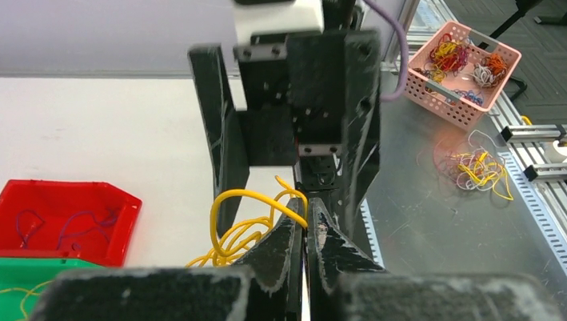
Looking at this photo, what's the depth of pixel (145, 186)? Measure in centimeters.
63.9 centimeters
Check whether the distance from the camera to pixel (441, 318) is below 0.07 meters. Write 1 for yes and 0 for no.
1
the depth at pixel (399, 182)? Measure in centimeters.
68.0 centimeters
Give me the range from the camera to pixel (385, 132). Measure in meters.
0.758 meters
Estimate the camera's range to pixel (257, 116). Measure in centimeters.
25.6 centimeters
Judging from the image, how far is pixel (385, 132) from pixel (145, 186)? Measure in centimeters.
50.3 centimeters
